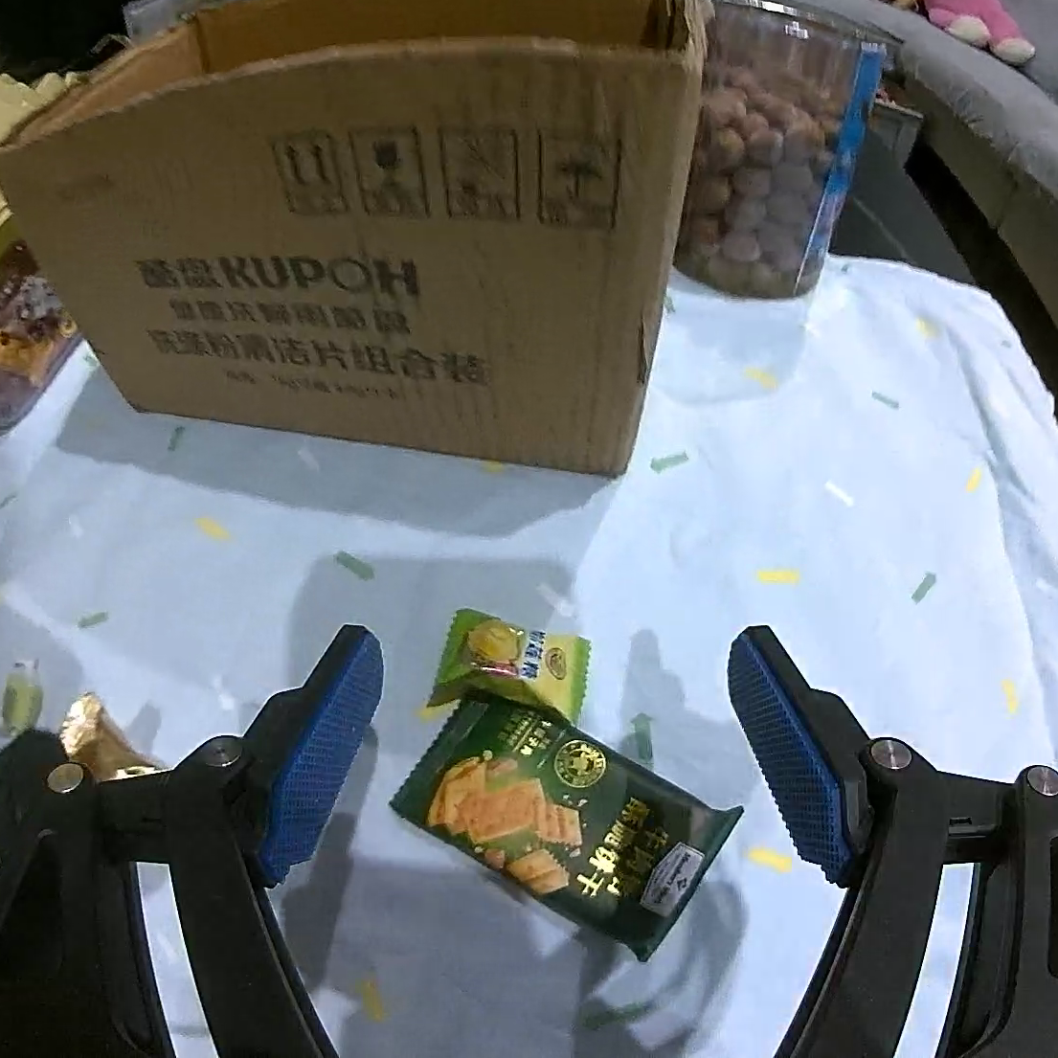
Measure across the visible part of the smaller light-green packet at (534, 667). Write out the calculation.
Real size ≈ 4.4 cm
Edges: (440, 658), (587, 673)
Size in pixels = √((587 − 440)² + (673 − 658)²) = 148 px
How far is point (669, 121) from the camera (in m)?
0.100
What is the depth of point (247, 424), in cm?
22.2
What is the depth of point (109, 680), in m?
0.160
